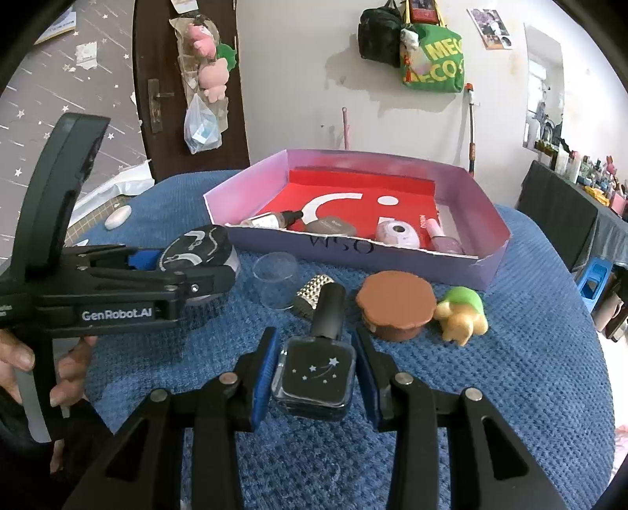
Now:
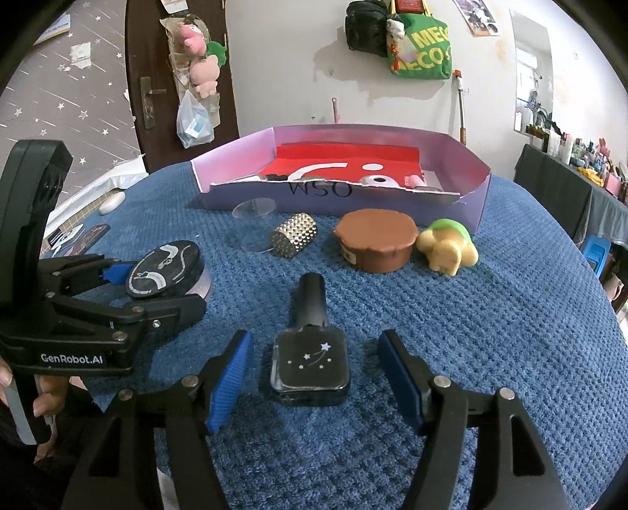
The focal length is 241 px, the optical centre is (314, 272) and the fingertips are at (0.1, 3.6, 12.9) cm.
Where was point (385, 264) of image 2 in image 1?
[403, 336]
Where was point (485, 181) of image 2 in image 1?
[504, 245]
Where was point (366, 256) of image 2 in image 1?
[386, 329]
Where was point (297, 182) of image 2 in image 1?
[316, 229]
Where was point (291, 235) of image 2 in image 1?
[314, 302]
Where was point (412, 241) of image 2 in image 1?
[430, 317]
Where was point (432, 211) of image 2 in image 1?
[449, 271]
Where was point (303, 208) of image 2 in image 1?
[322, 258]
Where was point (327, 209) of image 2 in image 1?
[346, 260]
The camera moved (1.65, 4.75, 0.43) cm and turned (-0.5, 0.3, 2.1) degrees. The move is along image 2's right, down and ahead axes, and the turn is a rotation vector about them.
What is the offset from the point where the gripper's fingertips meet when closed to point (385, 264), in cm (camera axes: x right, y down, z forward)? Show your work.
Same point in image 1: (403, 336)
Lens distortion: too large to triangulate
Estimated depth ≈ 15.7 cm
Right of the camera = (x - centre x) × depth / focal length = (385 - 314) × 15.7 / 241 = 4.6 cm
Down from the camera = (y - centre y) × depth / focal length = (264 - 272) × 15.7 / 241 = -0.5 cm
Offset = (right, down, depth) - fingertips = (4.6, -0.5, 15.7) - (0.1, 3.6, 12.9) = (4.5, -4.1, 2.8) cm
Would closing now pinch that exact spot? no
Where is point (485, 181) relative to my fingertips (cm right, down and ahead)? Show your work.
Same point in image 1: (504, 245)
Lens distortion: too large to triangulate
Estimated depth ≈ 15.7 cm
Right of the camera ≈ 14.6 cm
Down from the camera ≈ -7.8 cm
Offset = (right, down, depth) - fingertips = (14.6, -7.8, 15.7) - (0.1, 3.6, 12.9) = (14.5, -11.4, 2.8) cm
Would closing now pinch that exact spot? no
